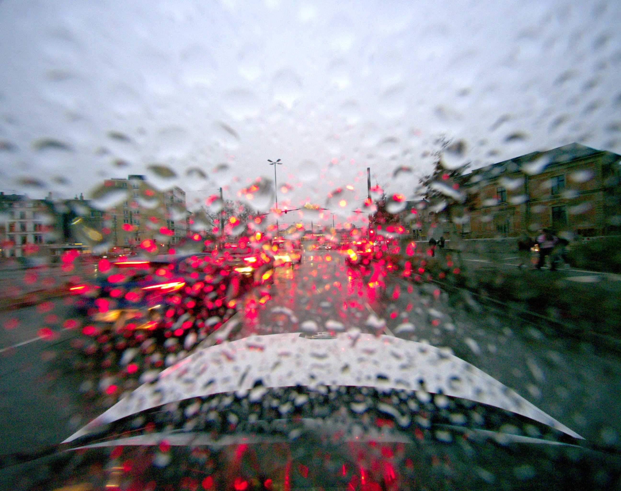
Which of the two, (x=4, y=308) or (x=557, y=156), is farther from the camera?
(x=4, y=308)

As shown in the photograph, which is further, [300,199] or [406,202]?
[300,199]

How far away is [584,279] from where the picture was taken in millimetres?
3934

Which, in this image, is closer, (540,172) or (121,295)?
(121,295)

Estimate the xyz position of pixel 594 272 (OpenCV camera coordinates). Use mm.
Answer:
(4693, 467, 3902)

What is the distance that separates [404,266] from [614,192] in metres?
8.95

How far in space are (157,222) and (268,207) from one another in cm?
6052

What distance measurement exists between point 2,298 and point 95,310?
8.16 meters

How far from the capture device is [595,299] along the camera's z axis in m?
4.06

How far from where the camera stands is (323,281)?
31.5 ft

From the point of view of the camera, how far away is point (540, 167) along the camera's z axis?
4.22 meters

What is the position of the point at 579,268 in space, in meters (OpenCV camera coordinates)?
(4.57, 0.41, 4.01)

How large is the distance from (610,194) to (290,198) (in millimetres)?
26259

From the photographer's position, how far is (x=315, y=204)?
28.6 meters

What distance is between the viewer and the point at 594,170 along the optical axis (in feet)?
12.8

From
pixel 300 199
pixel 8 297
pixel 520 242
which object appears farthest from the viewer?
pixel 300 199

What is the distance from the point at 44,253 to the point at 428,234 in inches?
3870

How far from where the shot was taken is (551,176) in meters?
4.17

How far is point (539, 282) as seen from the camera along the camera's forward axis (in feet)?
19.2

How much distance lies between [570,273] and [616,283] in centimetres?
54

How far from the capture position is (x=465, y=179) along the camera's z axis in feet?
27.1

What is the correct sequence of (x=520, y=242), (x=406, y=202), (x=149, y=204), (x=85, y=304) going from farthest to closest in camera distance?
(x=149, y=204) > (x=406, y=202) > (x=520, y=242) > (x=85, y=304)

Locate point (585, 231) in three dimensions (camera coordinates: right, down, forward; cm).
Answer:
(466, -21, 401)
